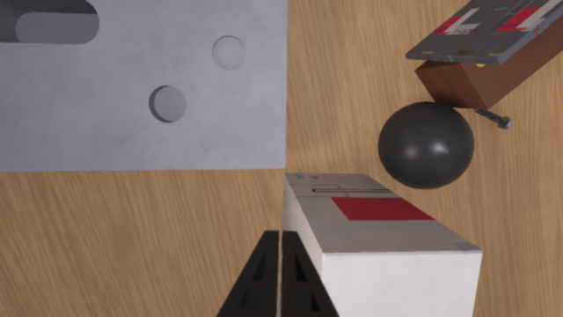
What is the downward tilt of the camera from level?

78 degrees.

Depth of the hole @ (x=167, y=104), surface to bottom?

1.1 cm.

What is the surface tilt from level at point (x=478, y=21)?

79 degrees.

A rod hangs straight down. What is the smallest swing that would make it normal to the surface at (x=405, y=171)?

57 degrees.

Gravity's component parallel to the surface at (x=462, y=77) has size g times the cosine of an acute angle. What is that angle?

1 degree.

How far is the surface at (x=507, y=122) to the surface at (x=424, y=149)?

9.9 cm.

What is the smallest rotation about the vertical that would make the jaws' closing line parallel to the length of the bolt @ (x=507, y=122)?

22 degrees.

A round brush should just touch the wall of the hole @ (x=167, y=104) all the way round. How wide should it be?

2.0 cm.

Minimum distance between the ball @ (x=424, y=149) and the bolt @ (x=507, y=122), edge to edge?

3.1 cm.

